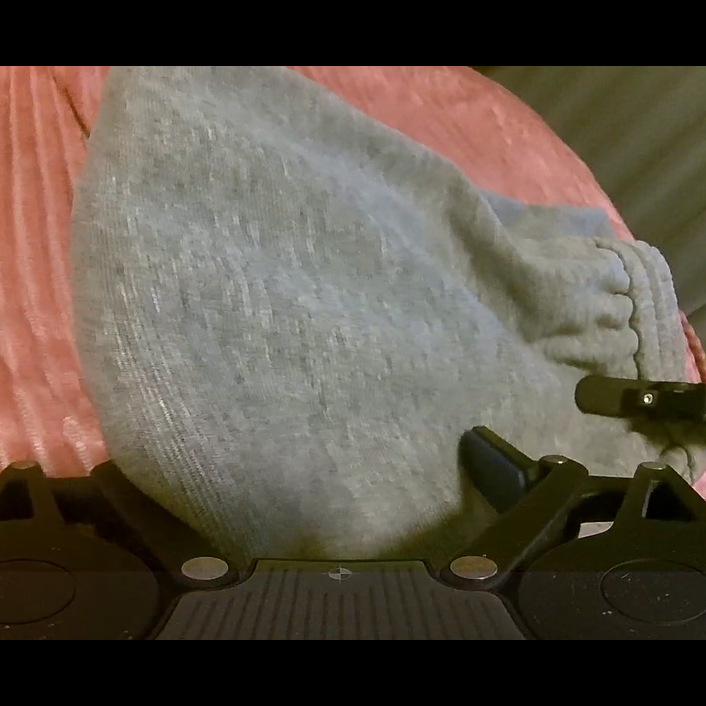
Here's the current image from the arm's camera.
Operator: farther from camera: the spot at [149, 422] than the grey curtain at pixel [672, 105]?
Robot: No.
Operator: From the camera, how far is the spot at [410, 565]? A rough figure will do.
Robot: Its depth is about 64 millimetres.
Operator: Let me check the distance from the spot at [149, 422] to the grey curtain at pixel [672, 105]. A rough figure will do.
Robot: Looks like 1379 millimetres.
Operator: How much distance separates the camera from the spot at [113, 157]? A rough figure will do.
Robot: Estimated at 95 millimetres.
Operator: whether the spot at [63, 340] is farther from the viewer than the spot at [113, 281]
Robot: Yes.
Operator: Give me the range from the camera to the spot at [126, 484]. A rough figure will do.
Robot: The spot at [126, 484] sits about 83 millimetres away.
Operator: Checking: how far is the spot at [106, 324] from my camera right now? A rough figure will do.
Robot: Roughly 86 millimetres.
